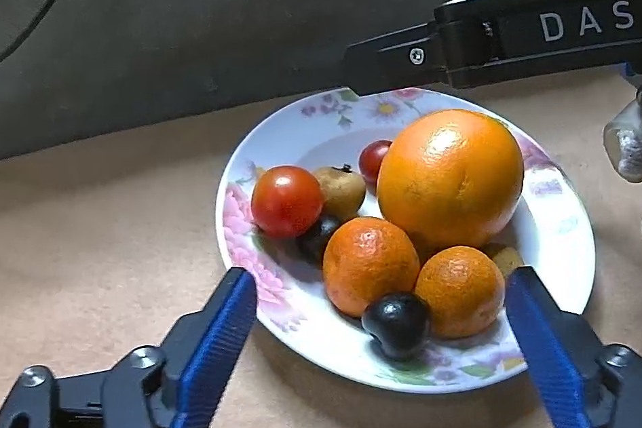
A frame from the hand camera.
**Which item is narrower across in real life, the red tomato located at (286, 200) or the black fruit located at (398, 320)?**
The black fruit.

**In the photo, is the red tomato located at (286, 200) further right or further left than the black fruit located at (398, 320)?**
Left.

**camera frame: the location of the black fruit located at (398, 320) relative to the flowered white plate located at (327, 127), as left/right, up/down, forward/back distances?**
Right by 36 mm, down by 72 mm, back by 97 mm.

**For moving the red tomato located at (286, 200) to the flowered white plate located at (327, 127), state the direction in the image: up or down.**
Up.

